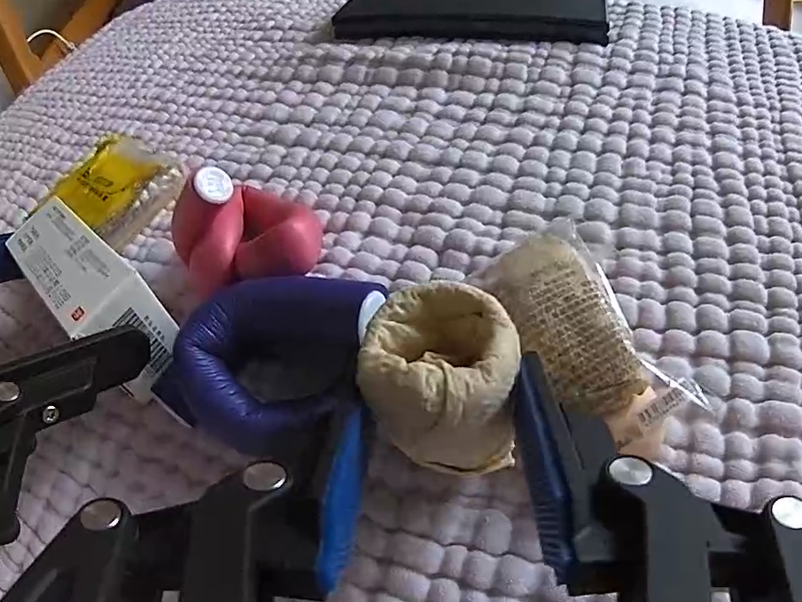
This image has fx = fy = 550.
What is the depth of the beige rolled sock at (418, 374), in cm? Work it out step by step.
Physical size ≈ 3.1 cm
Edge pixels: (356, 369), (515, 382)
Apparent size = √((515 − 356)² + (382 − 369)²) = 160 px
Distance from the camera = focal length × physical size / apparent size = 550 × 3.1 / 160 = 10.7 cm
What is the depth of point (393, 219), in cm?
19.9
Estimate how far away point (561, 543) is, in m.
0.066
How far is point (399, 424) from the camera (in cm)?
10.3
